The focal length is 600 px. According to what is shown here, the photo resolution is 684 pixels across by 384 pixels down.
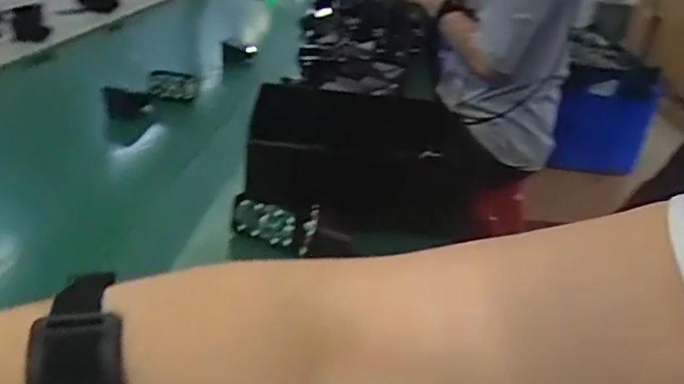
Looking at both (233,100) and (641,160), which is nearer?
(233,100)

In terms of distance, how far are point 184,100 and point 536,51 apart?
28.36 inches

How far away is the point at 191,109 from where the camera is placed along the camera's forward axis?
33.56 inches

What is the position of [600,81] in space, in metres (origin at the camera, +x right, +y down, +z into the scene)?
(0.584, -0.251, 1.350)

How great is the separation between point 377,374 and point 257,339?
53 millimetres

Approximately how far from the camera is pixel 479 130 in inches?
48.46

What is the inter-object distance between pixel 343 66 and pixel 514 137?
46.9cm

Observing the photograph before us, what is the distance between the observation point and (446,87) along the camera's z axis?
130.5 cm

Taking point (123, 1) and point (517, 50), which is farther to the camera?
point (123, 1)

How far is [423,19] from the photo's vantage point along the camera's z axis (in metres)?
1.340

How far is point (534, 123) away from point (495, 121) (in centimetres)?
7.9

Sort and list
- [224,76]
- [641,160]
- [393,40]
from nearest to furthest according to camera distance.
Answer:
[224,76]
[393,40]
[641,160]

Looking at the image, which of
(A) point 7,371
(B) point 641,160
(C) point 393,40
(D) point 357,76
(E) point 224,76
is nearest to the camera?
(A) point 7,371

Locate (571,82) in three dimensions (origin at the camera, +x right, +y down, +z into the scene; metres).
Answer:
(0.495, -0.236, 1.288)

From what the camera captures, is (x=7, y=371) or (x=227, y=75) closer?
(x=7, y=371)

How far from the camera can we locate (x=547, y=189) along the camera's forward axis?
1.633m

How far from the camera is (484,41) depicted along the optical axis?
3.533 feet

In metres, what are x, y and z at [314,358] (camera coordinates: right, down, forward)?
(-0.012, 0.071, 0.256)

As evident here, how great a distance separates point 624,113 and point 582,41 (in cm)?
25.3

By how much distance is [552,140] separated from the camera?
125.6 cm

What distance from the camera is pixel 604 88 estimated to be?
136.6 cm

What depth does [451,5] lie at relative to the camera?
1.124 m

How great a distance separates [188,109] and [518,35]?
610 mm
